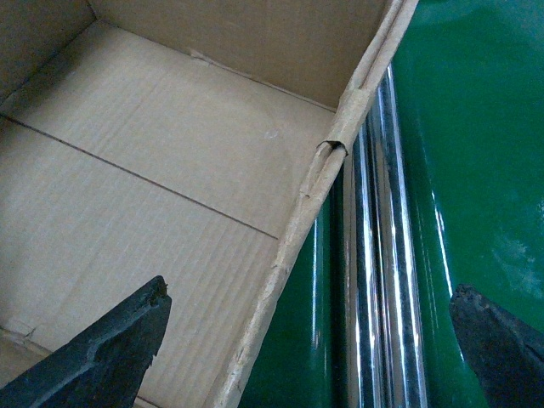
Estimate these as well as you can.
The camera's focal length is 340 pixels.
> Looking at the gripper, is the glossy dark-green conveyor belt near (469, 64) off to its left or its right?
right
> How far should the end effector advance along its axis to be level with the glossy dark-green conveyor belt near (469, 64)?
37 centimeters
